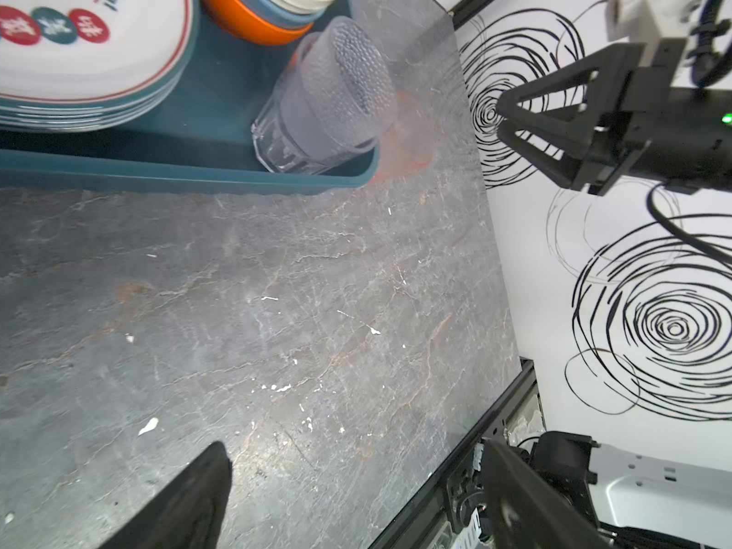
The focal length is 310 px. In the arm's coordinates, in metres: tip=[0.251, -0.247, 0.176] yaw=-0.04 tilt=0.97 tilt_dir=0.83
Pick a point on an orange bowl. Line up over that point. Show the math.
Orange bowl: pixel (233, 24)
Going straight down, the gripper lands at: (185, 400)
Offset right in the image ~ -0.005 m (measured parallel to the ground, though from here the point appears right of the landing spot)
Offset up in the image ~ 0.261 m
Image right, in the arm's axes = (cos(yaw), sin(yaw)) = (cos(-0.04), sin(-0.04)) = (0.999, -0.040)
Image up, in the arm's axes = (-sin(yaw), cos(yaw)) = (0.040, 0.999)
Move = offset right * image right + offset up * image up = -0.005 * (0.999, -0.040) + 0.261 * (0.040, 0.999) = (0.005, 0.261) m
New position = tip + move = (0.251, -0.247) + (0.005, 0.261) = (0.256, 0.014) m
Length of the move = sqrt(0.005**2 + 0.261**2) = 0.261 m
Lined up before moving (within 0.02 m)? 0.261 >= 0.02, so no
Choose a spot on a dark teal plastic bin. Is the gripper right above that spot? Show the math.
Dark teal plastic bin: pixel (184, 149)
Going straight down, the gripper lands at: (185, 400)
Offset right in the image ~ -0.020 m
Offset up in the image ~ 0.170 m
Image right, in the arm's axes = (cos(yaw), sin(yaw)) = (cos(-0.04), sin(-0.04)) = (0.999, -0.040)
Image up, in the arm's axes = (-sin(yaw), cos(yaw)) = (0.040, 0.999)
Move = offset right * image right + offset up * image up = -0.020 * (0.999, -0.040) + 0.170 * (0.040, 0.999) = (-0.013, 0.171) m
New position = tip + move = (0.251, -0.247) + (-0.013, 0.171) = (0.238, -0.076) m
Length of the move = sqrt((-0.013)**2 + 0.171**2) = 0.171 m
Lined up (within 0.02 m)? 0.171 >= 0.02, so no
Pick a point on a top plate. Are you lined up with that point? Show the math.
Top plate: pixel (65, 52)
Going straight down, the gripper lands at: (185, 400)
Offset right in the image ~ -0.088 m
Offset up in the image ~ 0.182 m
Image right, in the arm's axes = (cos(yaw), sin(yaw)) = (cos(-0.04), sin(-0.04)) = (0.999, -0.040)
Image up, in the arm's axes = (-sin(yaw), cos(yaw)) = (0.040, 0.999)
Move = offset right * image right + offset up * image up = -0.088 * (0.999, -0.040) + 0.182 * (0.040, 0.999) = (-0.081, 0.185) m
New position = tip + move = (0.251, -0.247) + (-0.081, 0.185) = (0.170, -0.062) m
Length of the move = sqrt((-0.081)**2 + 0.185**2) = 0.202 m
Lined up (within 0.02 m)? 0.202 >= 0.02, so no
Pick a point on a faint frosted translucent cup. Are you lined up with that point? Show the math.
Faint frosted translucent cup: pixel (328, 111)
Going straight down, the gripper lands at: (185, 400)
Offset right in the image ~ 0.043 m
Offset up in the image ~ 0.181 m
Image right, in the arm's axes = (cos(yaw), sin(yaw)) = (cos(-0.04), sin(-0.04)) = (0.999, -0.040)
Image up, in the arm's axes = (-sin(yaw), cos(yaw)) = (0.040, 0.999)
Move = offset right * image right + offset up * image up = 0.043 * (0.999, -0.040) + 0.181 * (0.040, 0.999) = (0.050, 0.179) m
New position = tip + move = (0.251, -0.247) + (0.050, 0.179) = (0.301, -0.068) m
Length of the move = sqrt(0.050**2 + 0.179**2) = 0.186 m
Lined up (within 0.02 m)? 0.186 >= 0.02, so no
